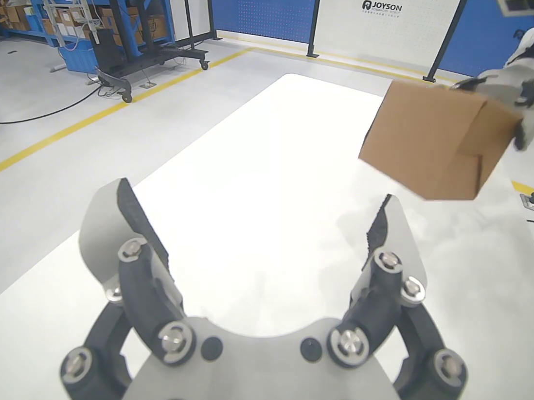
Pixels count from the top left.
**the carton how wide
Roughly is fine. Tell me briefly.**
Looks like 4 inches.

